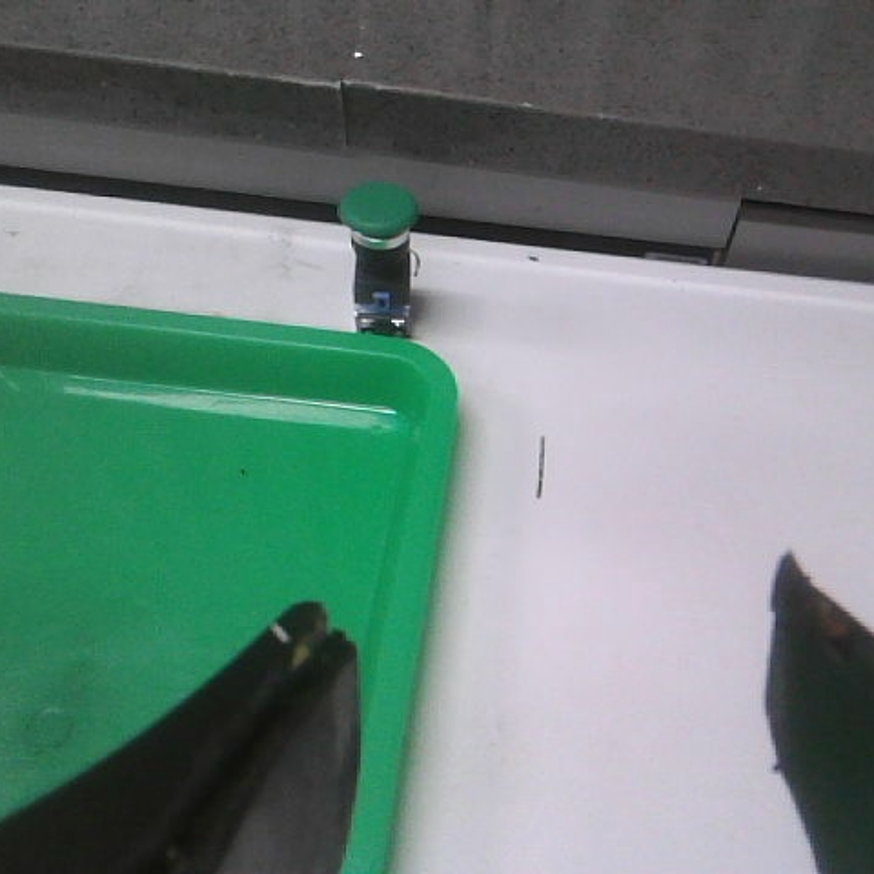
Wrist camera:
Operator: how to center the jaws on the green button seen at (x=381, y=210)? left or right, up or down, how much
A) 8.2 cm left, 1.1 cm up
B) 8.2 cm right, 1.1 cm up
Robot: A
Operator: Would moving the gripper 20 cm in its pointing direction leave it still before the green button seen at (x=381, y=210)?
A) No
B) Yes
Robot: B
